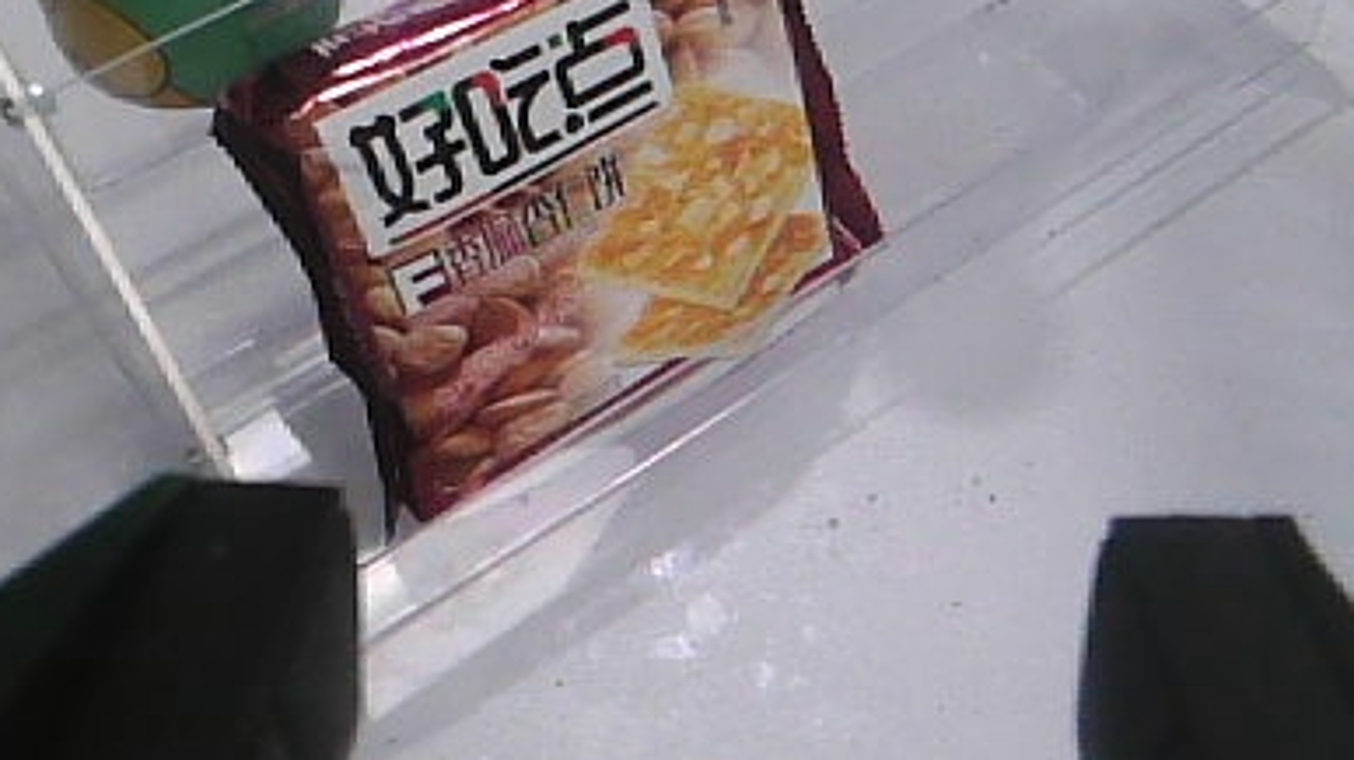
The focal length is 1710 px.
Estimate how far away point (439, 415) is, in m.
0.394
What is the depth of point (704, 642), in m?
0.408
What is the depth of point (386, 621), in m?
0.411
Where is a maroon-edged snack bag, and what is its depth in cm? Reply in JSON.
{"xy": [554, 180], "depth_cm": 38.5}
